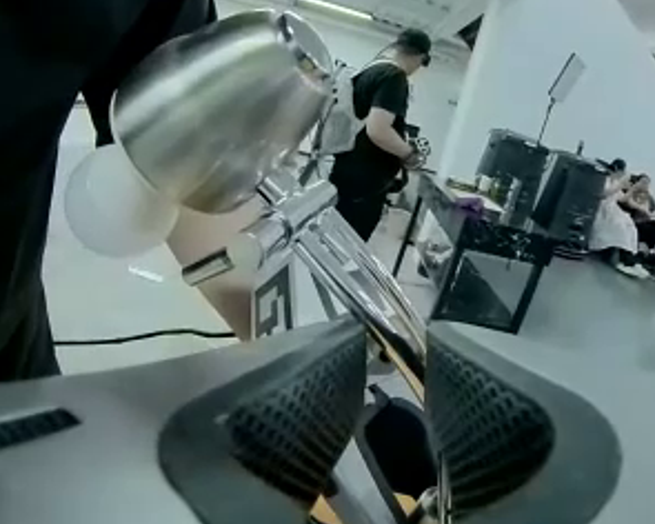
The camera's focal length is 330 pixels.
(1) How far away from the viewer does the spot at pixel (434, 114) sit?
(A) 10.62 metres (B) 6.23 metres (C) 18.11 metres (D) 3.65 metres
Solution: (D) 3.65 metres
(2) Which is at a greater distance from the camera, the spot at pixel (447, 52) or the spot at pixel (507, 69)?
(A) the spot at pixel (447, 52) (B) the spot at pixel (507, 69)
Solution: (A) the spot at pixel (447, 52)
(3) Tell me how far into the scene the spot at pixel (542, 203) sits, measured from the camera.
(A) 12.07 metres (B) 24.72 metres (C) 2.87 metres (D) 5.89 metres
Solution: (C) 2.87 metres
(4) How far off is the spot at pixel (540, 67) from whoever took this picture?
(A) 0.67 metres (B) 1.21 metres (C) 2.18 metres (D) 3.93 metres
Solution: (C) 2.18 metres
(5) What's the depth of the spot at pixel (571, 14) in this frame?
(A) 1.92 metres (B) 3.54 metres
Solution: (A) 1.92 metres
(6) Estimate the camera's range to the spot at pixel (587, 316).
(A) 1.20 metres (B) 0.42 metres (C) 2.04 metres (D) 0.71 metres
Solution: (C) 2.04 metres
